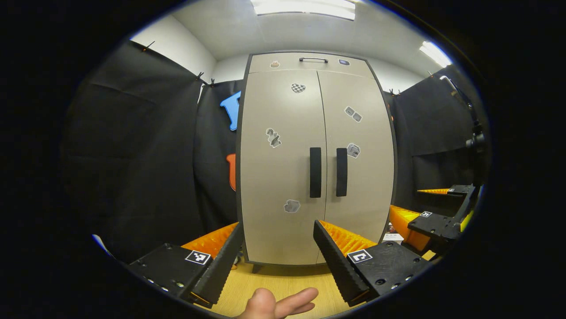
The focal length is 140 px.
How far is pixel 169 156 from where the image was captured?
1.992ft

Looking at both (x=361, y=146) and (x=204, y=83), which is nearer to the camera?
(x=361, y=146)

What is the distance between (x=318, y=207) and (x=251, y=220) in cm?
18.8

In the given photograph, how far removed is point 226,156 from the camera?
87.5cm

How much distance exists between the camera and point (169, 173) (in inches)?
23.87

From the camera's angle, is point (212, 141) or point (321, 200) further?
point (212, 141)

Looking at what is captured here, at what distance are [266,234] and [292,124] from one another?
351 mm

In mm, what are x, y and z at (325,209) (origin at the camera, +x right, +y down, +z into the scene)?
(114, 144, 344)

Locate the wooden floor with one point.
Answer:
(283, 283)

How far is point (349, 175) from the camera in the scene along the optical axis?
13.56 inches

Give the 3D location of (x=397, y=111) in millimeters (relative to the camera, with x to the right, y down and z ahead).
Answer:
(1094, -540, 928)

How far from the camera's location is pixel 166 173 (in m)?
0.59

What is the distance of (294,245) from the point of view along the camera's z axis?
344 millimetres

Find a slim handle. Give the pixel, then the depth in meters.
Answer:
[313,59], 0.383 meters

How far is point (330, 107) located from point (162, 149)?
82.0cm

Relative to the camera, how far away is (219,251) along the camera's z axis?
0.269 ft

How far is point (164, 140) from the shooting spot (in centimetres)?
57.4

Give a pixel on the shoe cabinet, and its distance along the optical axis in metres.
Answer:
(316, 164), 0.337 metres

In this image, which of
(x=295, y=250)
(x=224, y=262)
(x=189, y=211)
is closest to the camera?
(x=224, y=262)

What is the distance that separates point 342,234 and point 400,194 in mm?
1201
